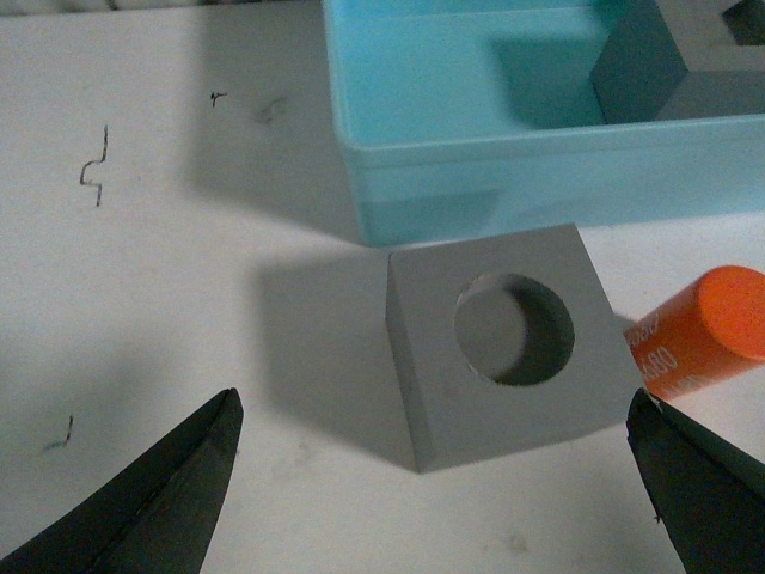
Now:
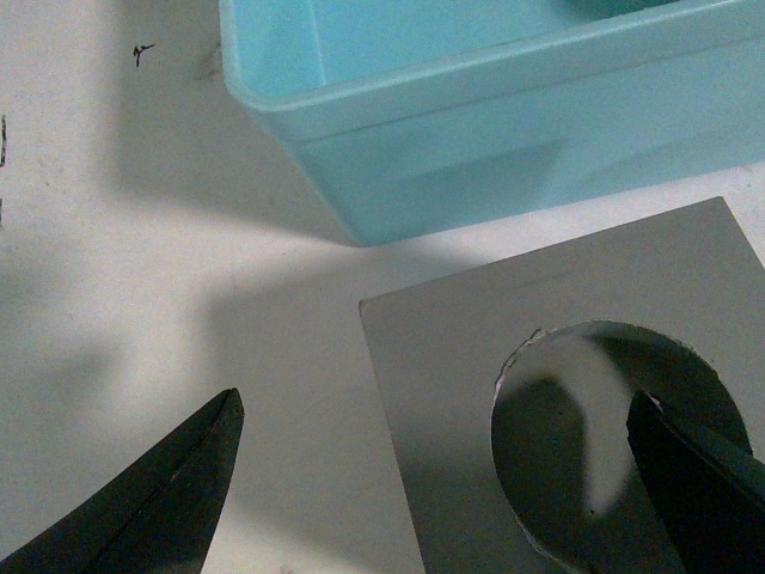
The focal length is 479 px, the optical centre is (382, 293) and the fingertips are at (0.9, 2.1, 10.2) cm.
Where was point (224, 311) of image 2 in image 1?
[270, 278]
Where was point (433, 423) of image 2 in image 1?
[425, 311]
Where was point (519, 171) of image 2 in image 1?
[476, 205]
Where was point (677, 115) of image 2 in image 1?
[564, 185]
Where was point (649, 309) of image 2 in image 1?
[535, 269]
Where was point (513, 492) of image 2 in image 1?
[463, 347]
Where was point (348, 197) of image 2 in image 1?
[375, 208]
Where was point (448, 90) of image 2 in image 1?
[448, 153]
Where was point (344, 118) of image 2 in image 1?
[391, 160]
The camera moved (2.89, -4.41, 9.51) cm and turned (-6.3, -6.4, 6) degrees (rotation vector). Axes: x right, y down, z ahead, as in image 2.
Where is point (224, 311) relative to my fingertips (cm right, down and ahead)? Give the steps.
Match in image 1: (270, 278)
Lens distortion: small
With the camera's turn undone = (270, 278) rotated by (6.3, 6.4, -6) degrees = (321, 235)
Parallax in x = 321 - 224 = 97 px
Pixels from centre = 321 - 382 = -61 px
Depth = (focal length * move right - pixels from centre * move ahead) / parallax = (479 * 2.89 - (-61) * 9.51) / 97 = (1384.31 - (-580.11)) / 97 = 1964.42 / 97 = 20.3 cm
Right of the camera = (x - centre x) * depth / focal length = (224 - 382) * 20.3 / 479 = -6.7 cm
Down from the camera = (y - centre y) * depth / focal length = (311 - 293) * 20.3 / 479 = 0.8 cm
From the fingertips = (right, down, depth) - fingertips = (-6.7, 0.8, 20.3) - (0.9, 2.1, 10.2) = (-7.6, -1.3, 10.1) cm
Is that point where the fingertips would close? no
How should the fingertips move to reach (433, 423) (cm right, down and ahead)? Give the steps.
Match in image 1: (425, 311)
Lens distortion: small
With the camera's turn undone = (425, 311) rotated by (6.3, 6.4, -6) degrees = (479, 251)
Parallax in y = 251 - 423 = -172 px
Pixels from centre = 251 - 293 = -42 px
Depth = (focal length * move down - pixels from centre * move ahead) / parallax = (479 * (-4.41) - (-42) * 9.51) / (-172) = (-2112.39 - (-399.42)) / (-172) = -1712.97 / (-172) = 10.0 cm
Right of the camera = (x - centre x) * depth / focal length = (433 - 382) * 10.0 / 479 = 1.1 cm
Down from the camera = (y - centre y) * depth / focal length = (423 - 293) * 10.0 / 479 = 2.7 cm
From the fingertips = (right, down, depth) - fingertips = (1.1, 2.7, 10.0) - (0.9, 2.1, 10.2) = (0.2, 0.6, -0.2) cm
Is that point where the fingertips would close? yes
